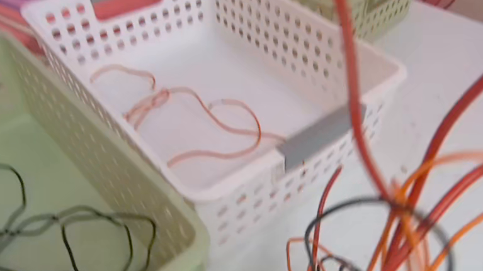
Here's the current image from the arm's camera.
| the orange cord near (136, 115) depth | 16 inches. |
